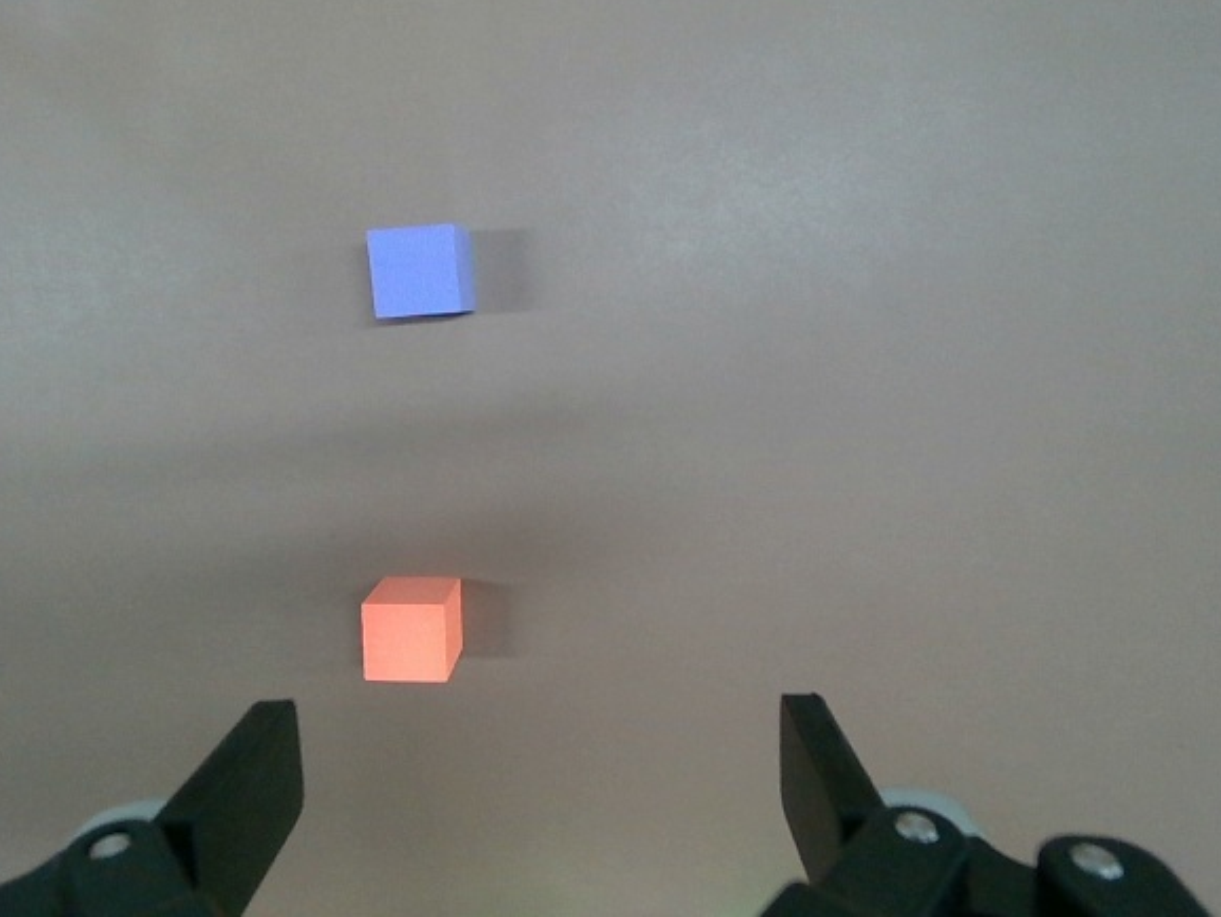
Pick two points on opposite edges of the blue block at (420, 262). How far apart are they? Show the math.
True size ≈ 5.8 cm
Edge pixels: (418, 227), (424, 314)
Apparent size = √((424 − 418)² + (314 − 227)²) = 87 px
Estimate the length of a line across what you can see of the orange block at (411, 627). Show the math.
True size ≈ 7.8 cm
Edge pixels: (411, 577), (411, 681)
Apparent size = 681 − 577 = 104 px
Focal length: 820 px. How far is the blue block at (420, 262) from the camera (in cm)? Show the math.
Distance = focal length × true size / apparent size = 820 × 5.8 / 87 = 54.7 cm
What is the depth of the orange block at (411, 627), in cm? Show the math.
Distance = focal length × true size / apparent size = 820 × 7.8 / 104 = 61.5 cm
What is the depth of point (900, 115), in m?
0.581
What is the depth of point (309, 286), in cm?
61.9
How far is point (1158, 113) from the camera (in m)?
0.574
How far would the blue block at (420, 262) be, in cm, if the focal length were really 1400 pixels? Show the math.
Distance = focal length × true size / apparent size = 1400 × 5.8 / 87 = 93.3 cm
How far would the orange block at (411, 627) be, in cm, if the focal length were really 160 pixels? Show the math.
Distance = focal length × true size / apparent size = 160 × 7.8 / 104 = 12.0 cm
